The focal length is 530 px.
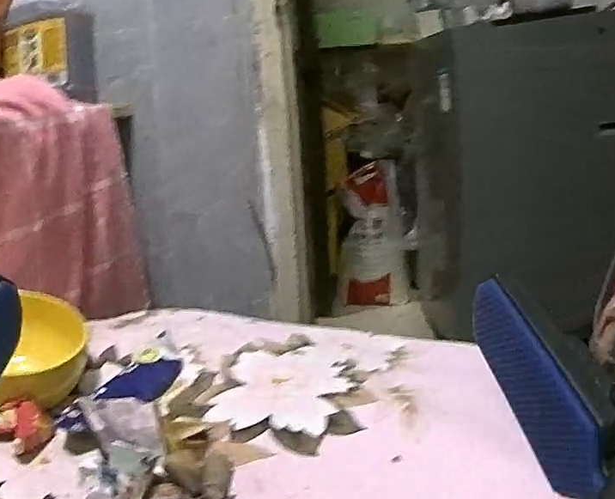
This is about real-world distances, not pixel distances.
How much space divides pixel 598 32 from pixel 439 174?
54.7 centimetres

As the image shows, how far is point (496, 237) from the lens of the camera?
1.179 m

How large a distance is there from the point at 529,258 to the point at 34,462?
1.132m

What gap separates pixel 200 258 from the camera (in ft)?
2.776

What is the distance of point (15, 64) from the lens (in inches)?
24.39

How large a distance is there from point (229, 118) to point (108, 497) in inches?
23.99

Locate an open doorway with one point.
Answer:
(440, 15)

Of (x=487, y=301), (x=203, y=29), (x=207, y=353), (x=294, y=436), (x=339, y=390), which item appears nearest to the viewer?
(x=487, y=301)

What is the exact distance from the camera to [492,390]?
389 millimetres

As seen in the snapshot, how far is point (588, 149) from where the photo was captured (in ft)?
3.645

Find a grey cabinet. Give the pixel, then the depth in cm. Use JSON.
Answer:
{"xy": [534, 170], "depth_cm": 112.8}

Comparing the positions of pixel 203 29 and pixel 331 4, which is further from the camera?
pixel 331 4

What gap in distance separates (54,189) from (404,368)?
414 mm

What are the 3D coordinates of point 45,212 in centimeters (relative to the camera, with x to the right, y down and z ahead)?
(-28.6, -3.1, 52.9)

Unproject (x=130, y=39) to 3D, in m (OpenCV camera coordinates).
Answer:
(-0.278, -0.324, 0.749)

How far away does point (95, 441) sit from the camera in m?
0.363

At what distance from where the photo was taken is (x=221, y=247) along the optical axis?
0.840 metres

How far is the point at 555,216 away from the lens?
45.58 inches

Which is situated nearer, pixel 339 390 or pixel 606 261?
pixel 339 390
